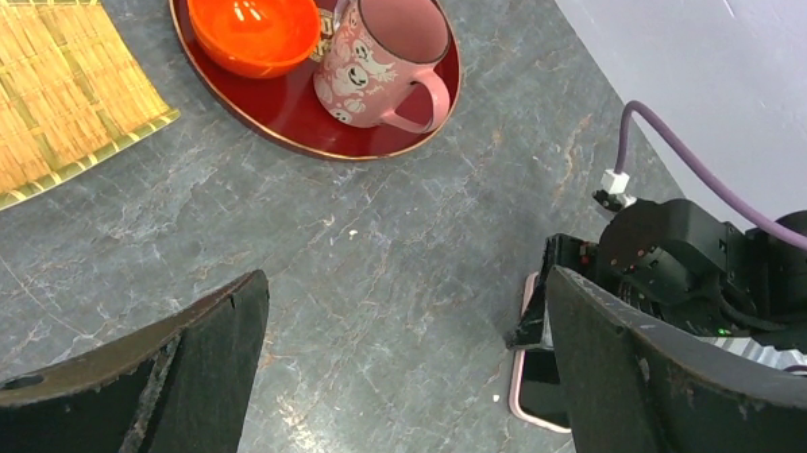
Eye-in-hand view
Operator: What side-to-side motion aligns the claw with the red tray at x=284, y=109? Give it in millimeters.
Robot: Just about 116 mm to the left.
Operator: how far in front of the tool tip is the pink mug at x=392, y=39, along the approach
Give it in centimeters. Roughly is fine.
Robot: It's 30 cm.
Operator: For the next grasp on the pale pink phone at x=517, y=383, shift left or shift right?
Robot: For the pale pink phone at x=517, y=383, it's right.
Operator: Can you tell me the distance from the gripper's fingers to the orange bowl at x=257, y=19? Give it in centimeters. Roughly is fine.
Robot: 40 cm, roughly.
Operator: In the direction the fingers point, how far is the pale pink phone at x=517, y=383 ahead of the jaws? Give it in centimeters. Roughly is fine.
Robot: Around 11 cm forward.
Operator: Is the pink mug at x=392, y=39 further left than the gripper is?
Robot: Yes
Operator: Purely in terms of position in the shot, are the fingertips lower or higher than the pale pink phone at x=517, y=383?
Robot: The fingertips are higher in the shot.
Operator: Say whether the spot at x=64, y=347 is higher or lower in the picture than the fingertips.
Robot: In the picture, the spot at x=64, y=347 appears lower than the fingertips.
